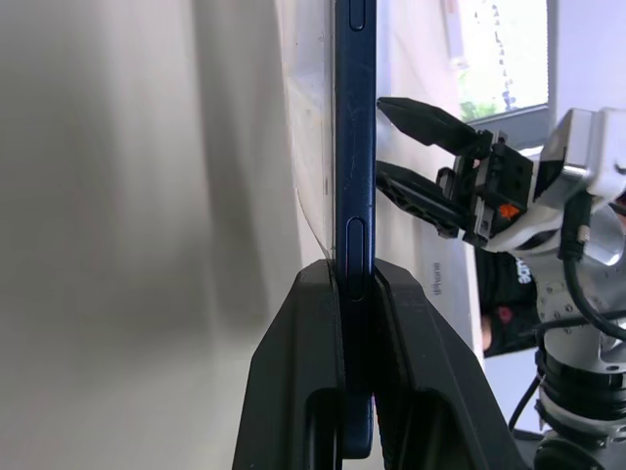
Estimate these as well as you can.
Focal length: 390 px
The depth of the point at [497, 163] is 23 centimetres.
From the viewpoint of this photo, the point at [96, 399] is 9 centimetres away.
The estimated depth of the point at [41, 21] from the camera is 9 centimetres.
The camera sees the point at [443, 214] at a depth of 24 centimetres.
